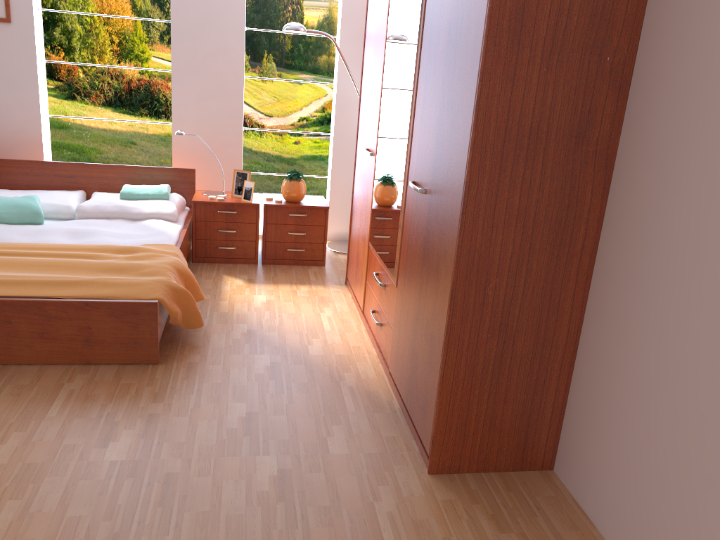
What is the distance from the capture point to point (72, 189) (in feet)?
14.3

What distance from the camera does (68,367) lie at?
2.68 m

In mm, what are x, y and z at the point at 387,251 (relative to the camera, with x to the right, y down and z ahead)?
(127, -85, 2848)

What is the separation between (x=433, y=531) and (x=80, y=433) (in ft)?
4.20

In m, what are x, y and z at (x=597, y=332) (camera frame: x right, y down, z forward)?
(0.75, 0.20, 1.98)

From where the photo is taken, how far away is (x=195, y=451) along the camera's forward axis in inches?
85.6

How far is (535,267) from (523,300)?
0.37ft

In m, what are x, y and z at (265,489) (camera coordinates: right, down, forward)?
(-0.30, 0.71, 2.01)

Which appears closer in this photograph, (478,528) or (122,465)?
(478,528)

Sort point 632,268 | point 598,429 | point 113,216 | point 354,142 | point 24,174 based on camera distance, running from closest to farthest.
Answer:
point 632,268 → point 598,429 → point 113,216 → point 24,174 → point 354,142

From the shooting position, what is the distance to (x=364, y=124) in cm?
352

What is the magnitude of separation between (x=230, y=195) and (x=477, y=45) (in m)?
2.81

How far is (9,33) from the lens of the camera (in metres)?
4.22

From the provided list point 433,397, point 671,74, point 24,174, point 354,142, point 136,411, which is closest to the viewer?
point 671,74

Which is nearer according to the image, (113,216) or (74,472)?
(74,472)

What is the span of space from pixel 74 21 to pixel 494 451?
5884 mm

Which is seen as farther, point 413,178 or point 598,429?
point 413,178

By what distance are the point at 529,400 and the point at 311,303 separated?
5.79 ft

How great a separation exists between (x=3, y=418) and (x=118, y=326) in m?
0.57

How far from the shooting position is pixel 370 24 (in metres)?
3.43

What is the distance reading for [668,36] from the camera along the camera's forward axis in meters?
1.68

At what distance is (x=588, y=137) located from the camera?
187cm

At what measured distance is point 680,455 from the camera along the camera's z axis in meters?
1.59
